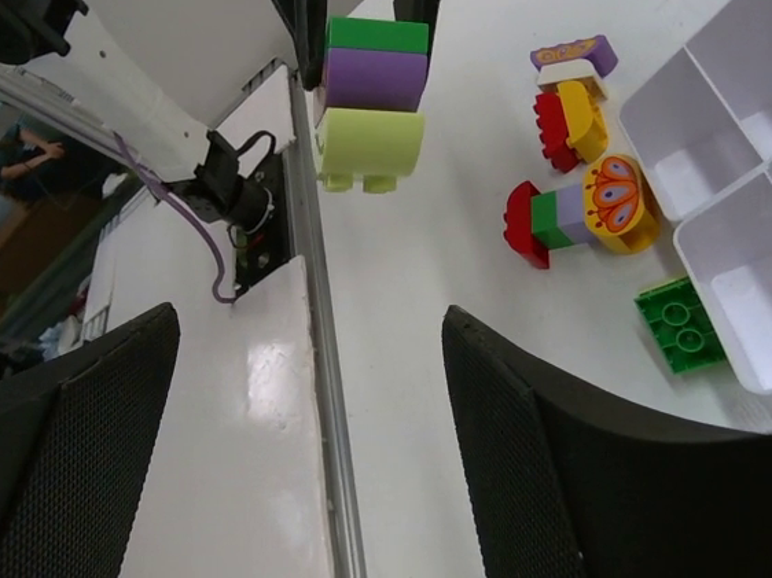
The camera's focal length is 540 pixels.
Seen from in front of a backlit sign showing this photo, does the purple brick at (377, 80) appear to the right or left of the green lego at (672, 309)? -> Left
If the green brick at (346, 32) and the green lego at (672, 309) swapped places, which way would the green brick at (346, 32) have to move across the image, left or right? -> Right
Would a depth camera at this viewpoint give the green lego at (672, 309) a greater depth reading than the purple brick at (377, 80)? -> Yes
